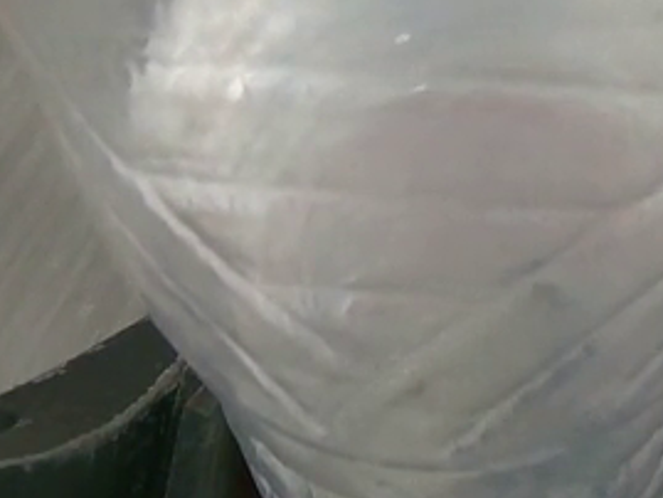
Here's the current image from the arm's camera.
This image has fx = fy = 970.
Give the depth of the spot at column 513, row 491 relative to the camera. Approx. 0.065 metres.
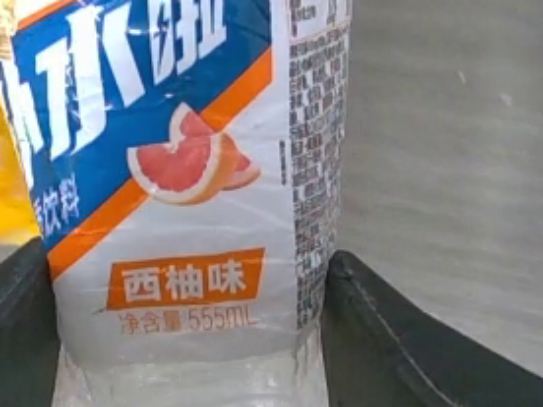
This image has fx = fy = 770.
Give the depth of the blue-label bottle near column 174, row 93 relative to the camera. Approx. 0.109 metres.
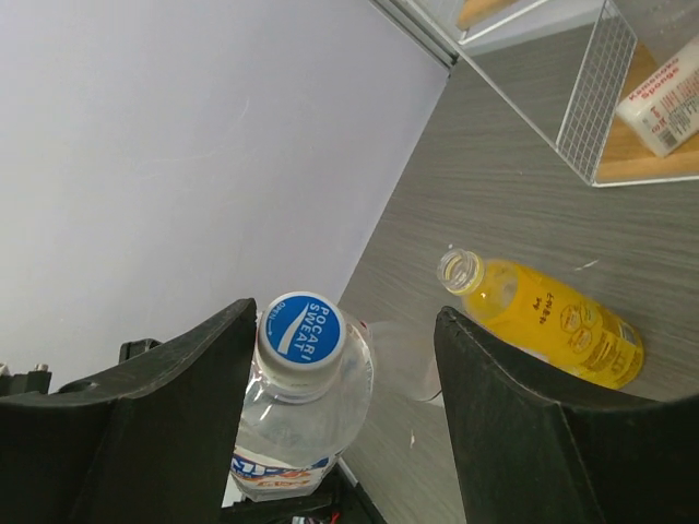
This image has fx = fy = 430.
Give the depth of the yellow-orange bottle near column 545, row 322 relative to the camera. Approx. 0.302 metres.
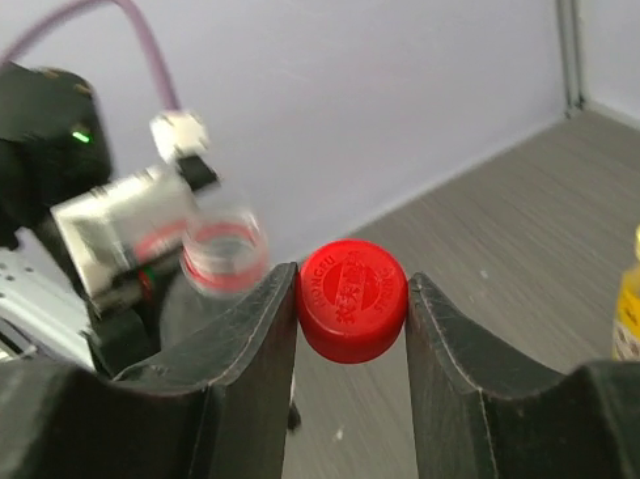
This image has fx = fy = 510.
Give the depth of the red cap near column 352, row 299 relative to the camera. Approx. 0.131 metres.
